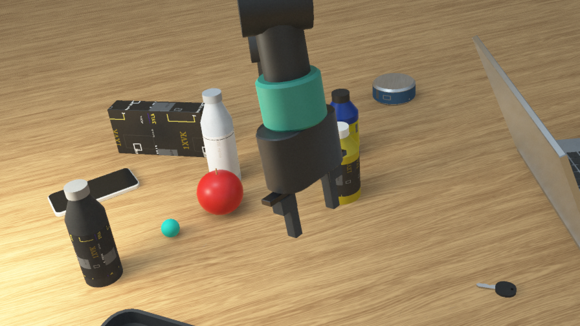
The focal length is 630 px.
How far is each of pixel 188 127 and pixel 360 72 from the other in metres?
0.458

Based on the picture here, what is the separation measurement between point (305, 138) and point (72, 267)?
1.579 ft

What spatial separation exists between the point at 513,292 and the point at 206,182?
17.97 inches

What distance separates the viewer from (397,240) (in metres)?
0.890

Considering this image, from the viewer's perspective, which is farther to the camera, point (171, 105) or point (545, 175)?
point (171, 105)

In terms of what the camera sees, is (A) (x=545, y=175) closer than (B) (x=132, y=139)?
Yes

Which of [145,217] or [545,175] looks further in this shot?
[145,217]

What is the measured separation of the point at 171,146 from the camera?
113.5 centimetres

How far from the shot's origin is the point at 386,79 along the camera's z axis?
4.130 feet

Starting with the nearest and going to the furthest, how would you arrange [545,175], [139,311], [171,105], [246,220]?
[139,311]
[545,175]
[246,220]
[171,105]

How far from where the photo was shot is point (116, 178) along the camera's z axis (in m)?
1.083

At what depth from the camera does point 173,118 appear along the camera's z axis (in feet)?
3.611

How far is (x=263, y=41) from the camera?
56.5cm

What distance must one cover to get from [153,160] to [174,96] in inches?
10.42

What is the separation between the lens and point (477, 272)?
82.1cm

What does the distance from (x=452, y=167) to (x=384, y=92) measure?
0.253m

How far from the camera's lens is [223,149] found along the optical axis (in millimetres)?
1004

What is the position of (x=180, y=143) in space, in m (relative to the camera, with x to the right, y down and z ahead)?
(-0.195, -0.035, 1.127)

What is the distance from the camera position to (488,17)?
159.8 centimetres

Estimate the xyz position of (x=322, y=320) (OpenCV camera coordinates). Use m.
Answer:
(0.039, 0.194, 0.774)

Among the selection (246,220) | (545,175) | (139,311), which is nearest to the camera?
(139,311)

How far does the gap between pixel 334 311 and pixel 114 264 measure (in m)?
0.307

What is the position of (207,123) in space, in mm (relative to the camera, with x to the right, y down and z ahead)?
(-129, -62, 984)
